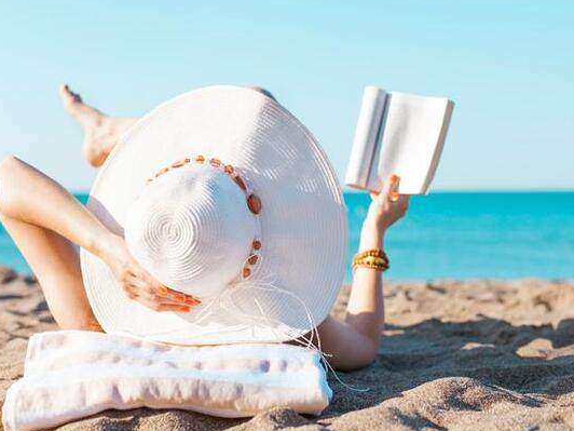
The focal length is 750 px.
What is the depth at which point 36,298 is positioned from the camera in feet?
17.4

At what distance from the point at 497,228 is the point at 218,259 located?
32.6 meters

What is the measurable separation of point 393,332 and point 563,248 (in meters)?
20.2

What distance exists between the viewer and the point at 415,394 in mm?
2173

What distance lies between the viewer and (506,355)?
3057 millimetres

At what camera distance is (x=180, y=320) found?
243cm

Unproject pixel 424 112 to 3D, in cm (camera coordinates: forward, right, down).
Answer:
(286, 53, -39)

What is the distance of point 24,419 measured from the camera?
6.64 ft

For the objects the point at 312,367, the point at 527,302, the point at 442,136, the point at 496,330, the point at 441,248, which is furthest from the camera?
the point at 441,248

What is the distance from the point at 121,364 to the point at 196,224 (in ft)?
1.50

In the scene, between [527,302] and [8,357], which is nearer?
[8,357]

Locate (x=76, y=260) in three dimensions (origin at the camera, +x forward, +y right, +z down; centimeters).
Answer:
(280, -78, 17)

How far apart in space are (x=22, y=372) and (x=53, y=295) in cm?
30

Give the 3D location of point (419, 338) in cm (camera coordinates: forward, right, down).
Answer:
(380, 67, 62)

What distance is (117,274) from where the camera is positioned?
7.86 ft

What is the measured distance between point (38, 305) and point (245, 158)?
3.00 m

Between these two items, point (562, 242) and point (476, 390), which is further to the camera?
point (562, 242)

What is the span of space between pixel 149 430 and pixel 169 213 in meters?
0.59

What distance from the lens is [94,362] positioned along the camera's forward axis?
2175 millimetres

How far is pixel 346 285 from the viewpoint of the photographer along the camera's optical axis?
6.62 metres

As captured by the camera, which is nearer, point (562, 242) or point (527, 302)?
point (527, 302)

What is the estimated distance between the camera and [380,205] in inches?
115

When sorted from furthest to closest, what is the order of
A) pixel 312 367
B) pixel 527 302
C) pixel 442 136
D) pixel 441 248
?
1. pixel 441 248
2. pixel 527 302
3. pixel 442 136
4. pixel 312 367
